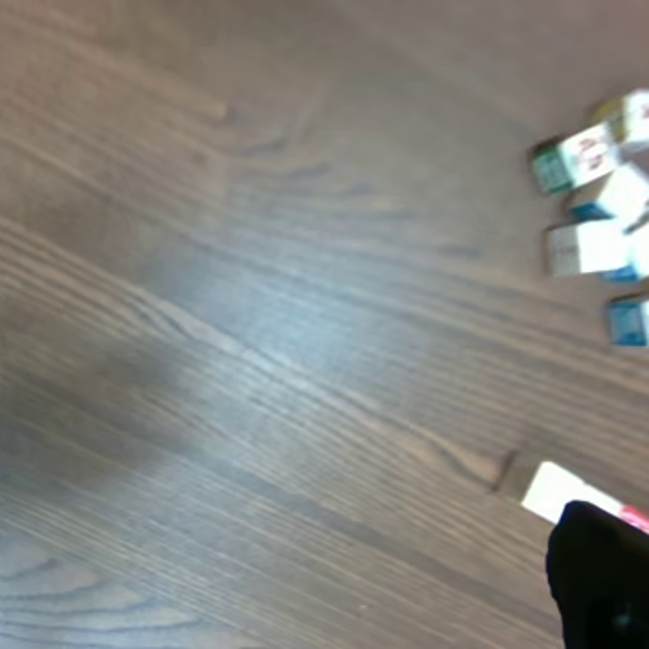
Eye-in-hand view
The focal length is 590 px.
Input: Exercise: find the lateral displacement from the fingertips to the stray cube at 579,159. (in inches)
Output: right by 8.3in
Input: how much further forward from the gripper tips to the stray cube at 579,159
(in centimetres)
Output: 29.6cm
